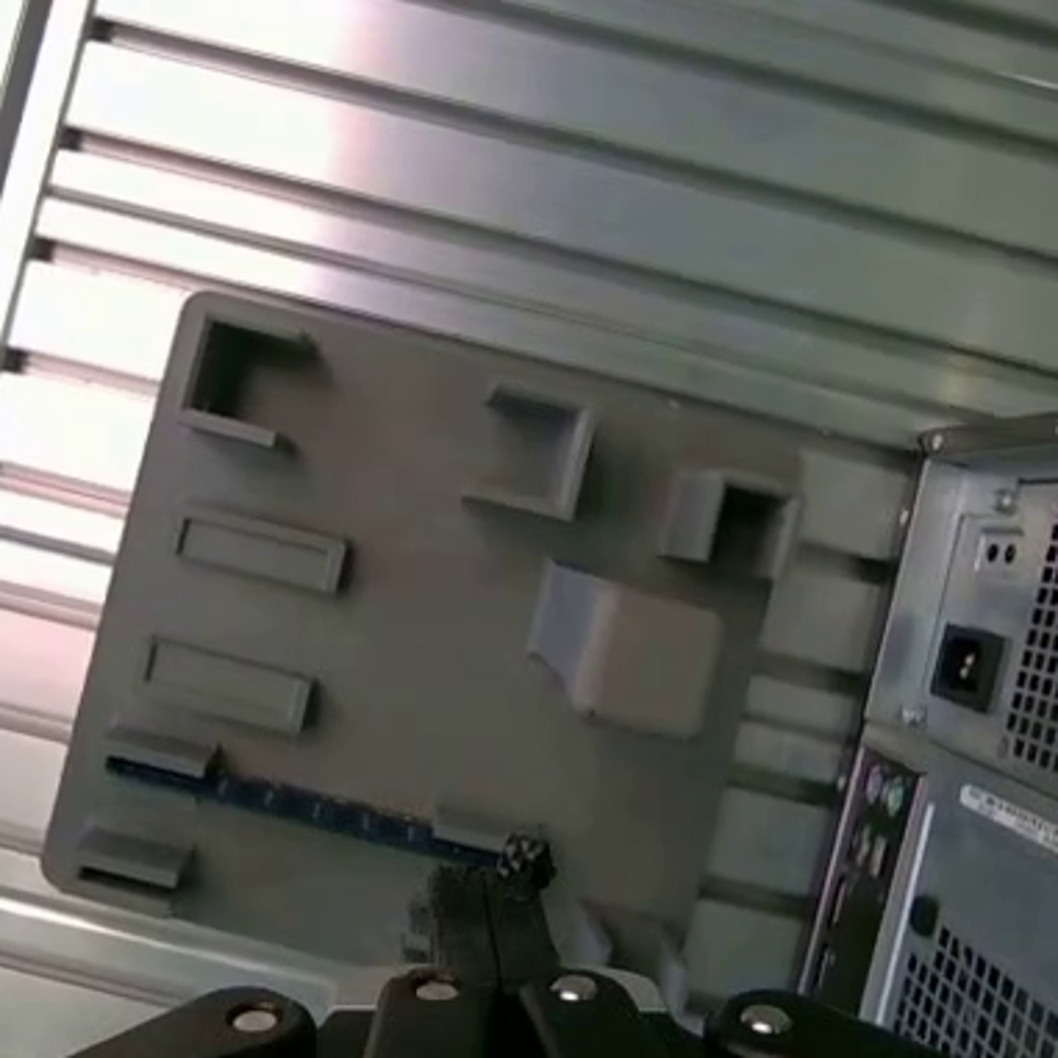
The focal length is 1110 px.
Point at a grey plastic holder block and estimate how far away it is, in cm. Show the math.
Location: (628, 653)
Opposite edges: (602, 720), (641, 593)
Apparent span = sqrt((641 - 602)^2 + (720 - 593)^2) = 133 px
Physical span ≈ 2.8 cm
Depth = focal length * physical span / apparent span = 1110 * 2.8 / 133 = 23.4 cm
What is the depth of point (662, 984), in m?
0.339
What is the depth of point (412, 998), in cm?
11.1
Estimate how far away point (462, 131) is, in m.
0.384
